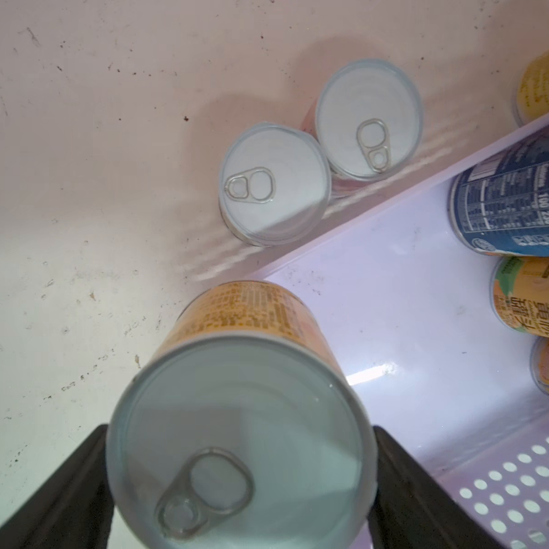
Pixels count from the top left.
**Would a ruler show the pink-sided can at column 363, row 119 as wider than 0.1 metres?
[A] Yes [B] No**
[B] No

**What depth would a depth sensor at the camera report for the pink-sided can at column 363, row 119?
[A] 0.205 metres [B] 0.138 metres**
[A] 0.205 metres

